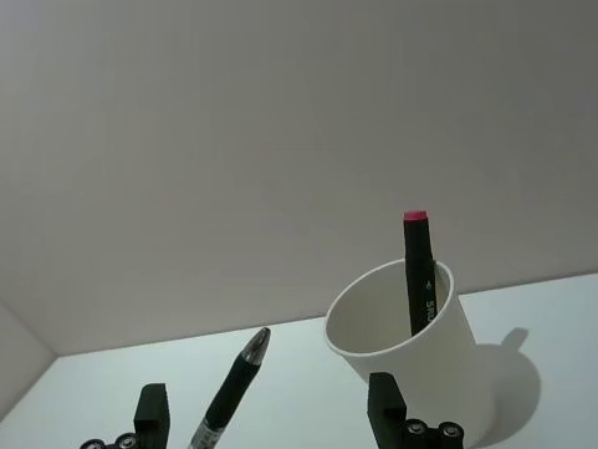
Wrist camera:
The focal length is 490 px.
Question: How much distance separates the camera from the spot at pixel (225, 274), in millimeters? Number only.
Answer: 561

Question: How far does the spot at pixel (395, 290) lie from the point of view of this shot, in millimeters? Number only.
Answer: 346

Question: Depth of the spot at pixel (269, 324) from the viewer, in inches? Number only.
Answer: 23.0

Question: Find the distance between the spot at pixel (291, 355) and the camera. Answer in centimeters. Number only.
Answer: 52.5

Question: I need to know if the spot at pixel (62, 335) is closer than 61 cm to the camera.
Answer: no

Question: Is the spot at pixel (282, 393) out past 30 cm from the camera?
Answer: yes

